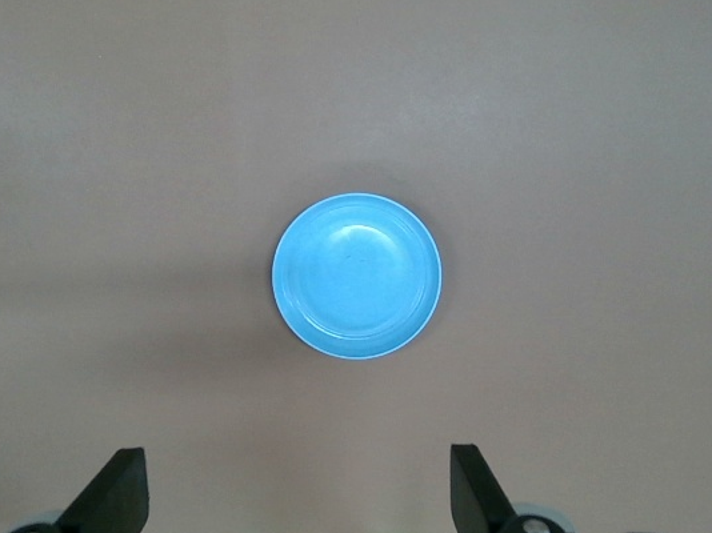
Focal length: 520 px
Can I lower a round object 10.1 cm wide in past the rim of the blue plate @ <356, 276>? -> Yes
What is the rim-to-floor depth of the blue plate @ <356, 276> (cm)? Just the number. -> 1.8
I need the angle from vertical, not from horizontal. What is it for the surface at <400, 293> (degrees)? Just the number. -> 80
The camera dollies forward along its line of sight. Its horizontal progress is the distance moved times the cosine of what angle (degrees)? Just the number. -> 80
